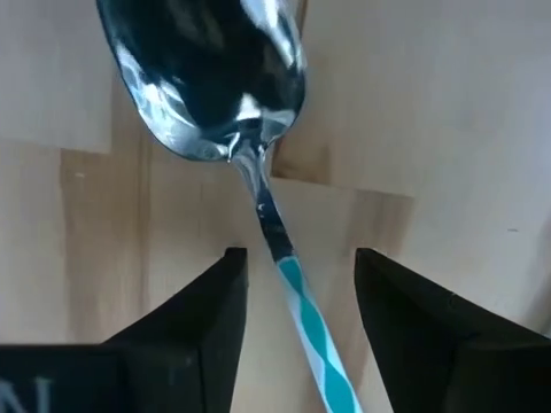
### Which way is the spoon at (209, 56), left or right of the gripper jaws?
left

